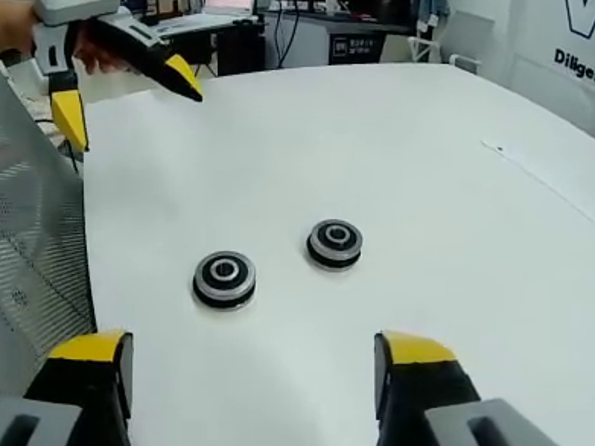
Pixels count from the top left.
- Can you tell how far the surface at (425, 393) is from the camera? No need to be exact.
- around 8 cm
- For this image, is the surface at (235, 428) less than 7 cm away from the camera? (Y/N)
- N
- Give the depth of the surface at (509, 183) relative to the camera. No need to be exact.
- around 38 cm
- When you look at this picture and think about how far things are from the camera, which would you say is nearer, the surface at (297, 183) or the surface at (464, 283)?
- the surface at (464, 283)
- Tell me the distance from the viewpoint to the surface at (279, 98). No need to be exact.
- around 54 cm
